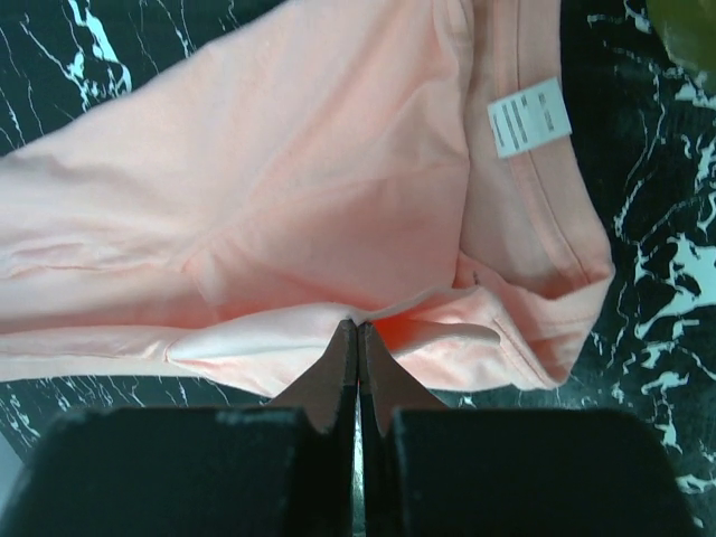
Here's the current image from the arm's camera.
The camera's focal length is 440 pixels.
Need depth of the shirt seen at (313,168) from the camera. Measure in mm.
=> approx. 248 mm
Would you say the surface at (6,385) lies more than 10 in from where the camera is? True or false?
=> true
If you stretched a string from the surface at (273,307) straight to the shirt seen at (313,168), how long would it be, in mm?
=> approx. 107 mm
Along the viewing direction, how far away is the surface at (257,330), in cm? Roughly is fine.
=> approx. 25 cm
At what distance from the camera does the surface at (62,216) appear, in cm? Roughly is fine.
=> approx. 35 cm
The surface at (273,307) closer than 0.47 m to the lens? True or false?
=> true
